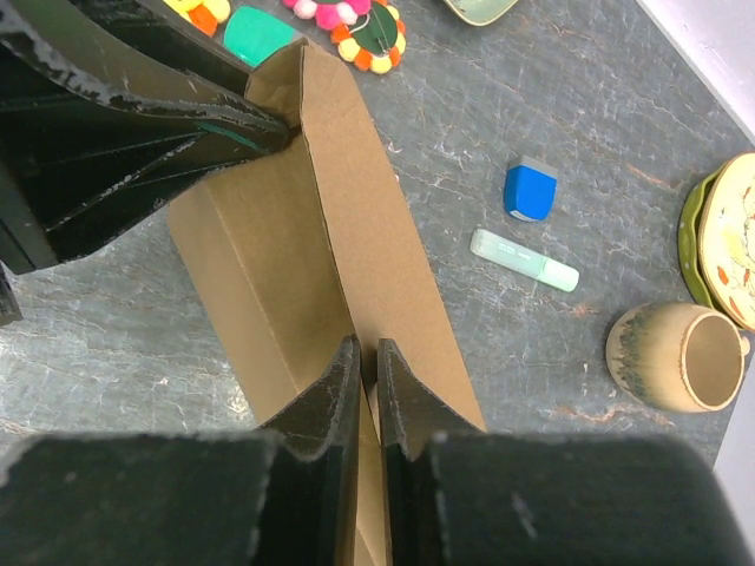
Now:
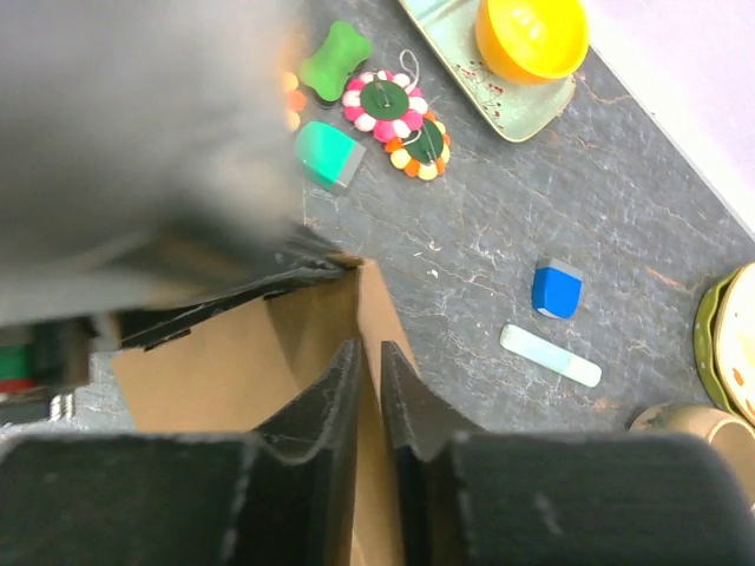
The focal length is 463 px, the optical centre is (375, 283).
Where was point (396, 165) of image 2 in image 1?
[345, 57]
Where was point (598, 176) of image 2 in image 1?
[575, 66]
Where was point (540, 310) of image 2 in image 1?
[513, 213]
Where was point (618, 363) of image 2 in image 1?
[598, 267]
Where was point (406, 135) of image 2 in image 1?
[353, 20]
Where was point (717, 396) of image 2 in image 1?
[701, 296]
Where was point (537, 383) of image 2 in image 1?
[512, 290]
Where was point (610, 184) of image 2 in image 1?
[588, 75]
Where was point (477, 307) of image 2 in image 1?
[444, 212]
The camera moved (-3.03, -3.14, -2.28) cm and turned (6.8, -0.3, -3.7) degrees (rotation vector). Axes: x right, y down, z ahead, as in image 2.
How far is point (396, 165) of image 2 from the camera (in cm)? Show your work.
In image 1: (345, 57)
Lens distortion: small
Without the rotation = (345, 57) rotated by (-6.8, 0.3, 3.7) degrees = (361, 120)
Parallax in y = 120 - 165 = -45 px
Pixels from centre = 120 - 283 = -163 px
Depth = (focal length * move down - pixels from centre * move ahead) / parallax = (463 * (-3.14) - (-163) * (-2.28)) / (-45) = (-1453.82 - 371.64) / (-45) = -1825.46 / (-45) = 40.6 cm
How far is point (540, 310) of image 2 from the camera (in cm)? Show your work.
In image 1: (513, 213)
Lens distortion: small
Without the rotation = (513, 213) rotated by (-6.8, 0.3, 3.7) degrees = (517, 277)
Parallax in y = 277 - 310 = -33 px
Pixels from centre = 277 - 283 = -6 px
Depth = (focal length * move down - pixels from centre * move ahead) / parallax = (463 * (-3.14) - (-6) * (-2.28)) / (-33) = (-1453.82 - 13.68) / (-33) = -1467.5 / (-33) = 44.5 cm
